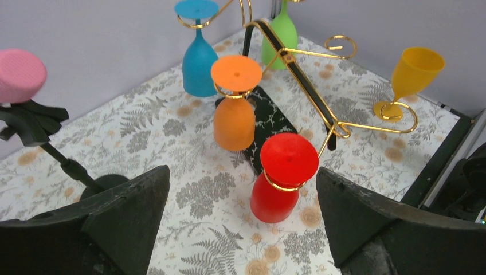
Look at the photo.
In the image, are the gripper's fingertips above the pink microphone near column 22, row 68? No.
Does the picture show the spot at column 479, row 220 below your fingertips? Yes.
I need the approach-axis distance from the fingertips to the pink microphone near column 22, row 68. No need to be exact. 10 centimetres ahead.
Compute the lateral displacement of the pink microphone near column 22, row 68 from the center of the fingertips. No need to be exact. Best guess: 19 centimetres left.
